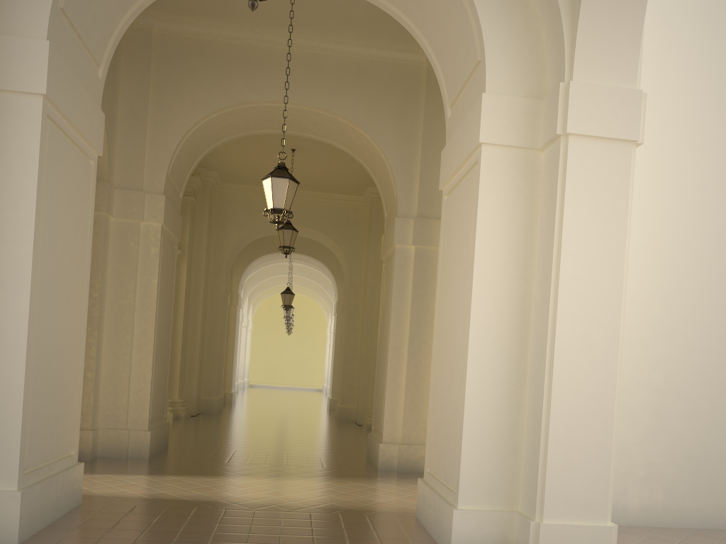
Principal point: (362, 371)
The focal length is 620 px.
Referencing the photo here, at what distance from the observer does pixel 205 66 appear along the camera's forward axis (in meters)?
9.46

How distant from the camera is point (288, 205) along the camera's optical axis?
26.4ft

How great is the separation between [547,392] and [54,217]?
4418 millimetres

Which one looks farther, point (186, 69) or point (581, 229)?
point (186, 69)

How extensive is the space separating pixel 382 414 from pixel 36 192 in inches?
245

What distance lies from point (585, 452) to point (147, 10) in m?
8.71

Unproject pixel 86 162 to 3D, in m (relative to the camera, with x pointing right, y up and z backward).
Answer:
(-2.68, 2.02, -6.01)

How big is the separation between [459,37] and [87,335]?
633 centimetres

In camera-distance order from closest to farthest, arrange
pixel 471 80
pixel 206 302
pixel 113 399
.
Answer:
pixel 471 80 → pixel 113 399 → pixel 206 302

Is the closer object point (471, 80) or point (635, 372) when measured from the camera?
point (471, 80)

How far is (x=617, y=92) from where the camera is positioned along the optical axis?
5026mm

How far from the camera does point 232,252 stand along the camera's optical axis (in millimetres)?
18339

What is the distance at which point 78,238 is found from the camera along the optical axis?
593 cm

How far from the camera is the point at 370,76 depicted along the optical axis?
9748 mm

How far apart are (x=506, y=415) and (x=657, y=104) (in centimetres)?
430

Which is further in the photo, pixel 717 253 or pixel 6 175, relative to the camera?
pixel 717 253

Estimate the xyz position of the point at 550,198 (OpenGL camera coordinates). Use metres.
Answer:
(1.56, 1.44, -5.18)

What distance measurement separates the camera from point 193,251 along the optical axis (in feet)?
54.6

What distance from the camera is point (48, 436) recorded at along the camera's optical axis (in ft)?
18.1

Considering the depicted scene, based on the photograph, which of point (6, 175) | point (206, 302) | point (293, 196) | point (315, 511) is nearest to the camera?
point (6, 175)

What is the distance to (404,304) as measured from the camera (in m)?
9.84

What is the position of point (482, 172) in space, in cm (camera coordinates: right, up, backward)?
(103, 171, -535)

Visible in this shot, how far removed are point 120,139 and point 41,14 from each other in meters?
4.47
